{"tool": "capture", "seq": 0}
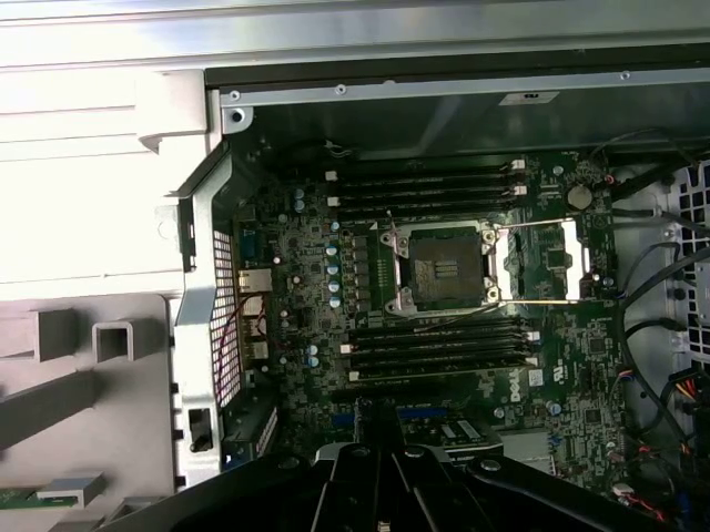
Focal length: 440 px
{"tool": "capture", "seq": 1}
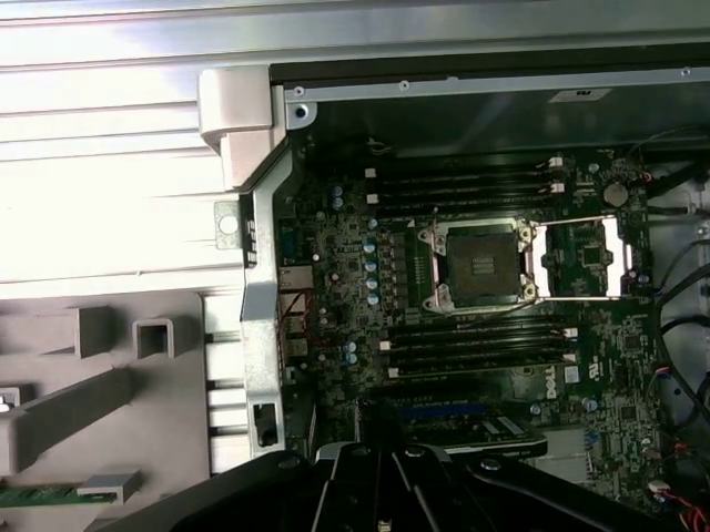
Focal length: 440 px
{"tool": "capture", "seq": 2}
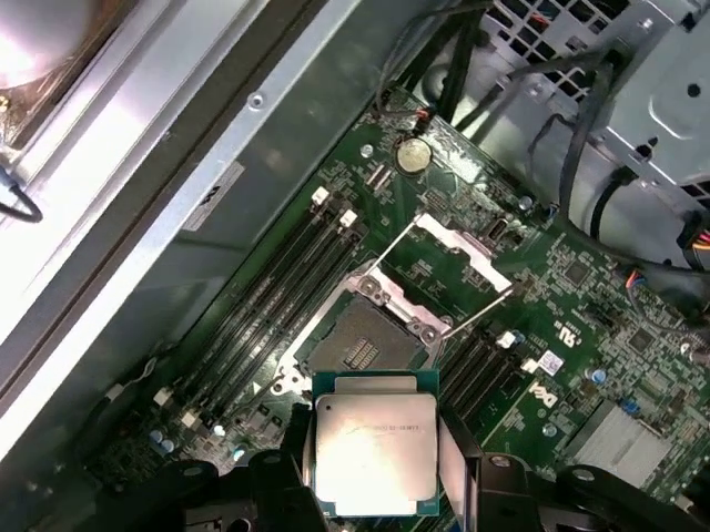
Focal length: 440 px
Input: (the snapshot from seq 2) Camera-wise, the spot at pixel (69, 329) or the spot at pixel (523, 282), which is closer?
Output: The spot at pixel (69, 329).
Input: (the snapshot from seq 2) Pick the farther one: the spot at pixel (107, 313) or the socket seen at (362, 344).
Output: The socket seen at (362, 344).
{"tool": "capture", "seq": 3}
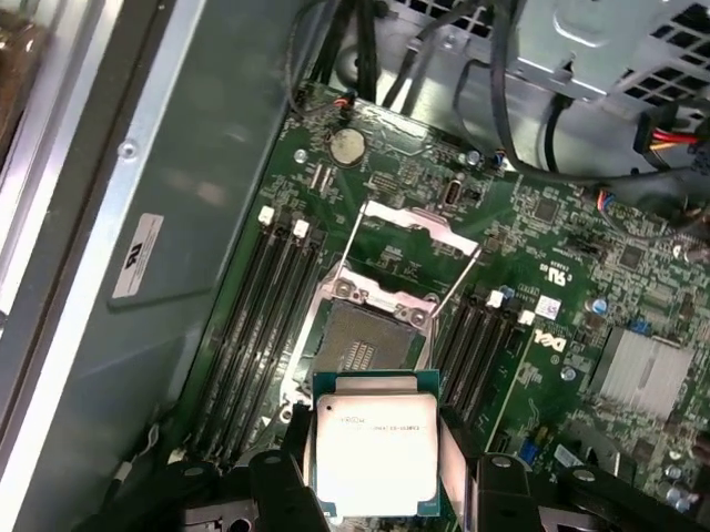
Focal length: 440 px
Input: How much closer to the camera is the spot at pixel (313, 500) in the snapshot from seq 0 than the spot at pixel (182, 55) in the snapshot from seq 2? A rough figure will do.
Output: 18 centimeters.
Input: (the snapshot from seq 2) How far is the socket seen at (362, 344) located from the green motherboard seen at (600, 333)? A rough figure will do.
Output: 15 centimeters.
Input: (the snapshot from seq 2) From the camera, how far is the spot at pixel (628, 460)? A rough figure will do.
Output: 26 centimeters.
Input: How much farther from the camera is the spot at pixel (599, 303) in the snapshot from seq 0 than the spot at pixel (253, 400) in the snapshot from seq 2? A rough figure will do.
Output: 9 centimeters.
